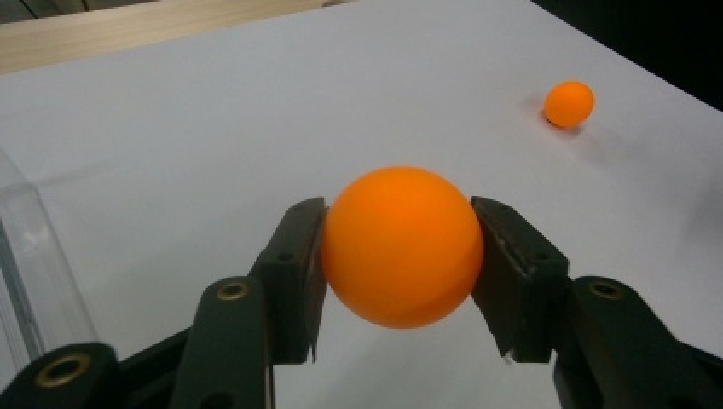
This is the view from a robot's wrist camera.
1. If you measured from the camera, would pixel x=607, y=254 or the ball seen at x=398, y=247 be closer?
The ball seen at x=398, y=247 is the nearer one.
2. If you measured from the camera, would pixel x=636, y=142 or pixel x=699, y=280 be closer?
Pixel x=699, y=280 is the nearer one.
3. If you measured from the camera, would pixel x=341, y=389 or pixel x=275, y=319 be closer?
Pixel x=275, y=319 is the nearer one.
